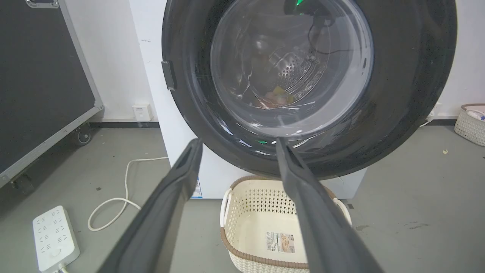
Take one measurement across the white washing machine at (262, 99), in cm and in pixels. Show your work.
Real size ≈ 60.2 cm
Edge pixels: (153, 99), (437, 99)
Size in pixels = 437 - 153 = 284 px
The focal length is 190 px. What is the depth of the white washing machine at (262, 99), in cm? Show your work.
Depth = focal length · real size / size in pixels = 190 · 60.2 / 284 = 40.3 cm
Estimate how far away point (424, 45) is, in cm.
31.4
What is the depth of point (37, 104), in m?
0.699
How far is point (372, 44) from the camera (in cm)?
35.6
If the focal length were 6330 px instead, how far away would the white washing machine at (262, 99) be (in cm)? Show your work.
Depth = focal length · real size / size in pixels = 6330 · 60.2 / 284 = 1341.8 cm
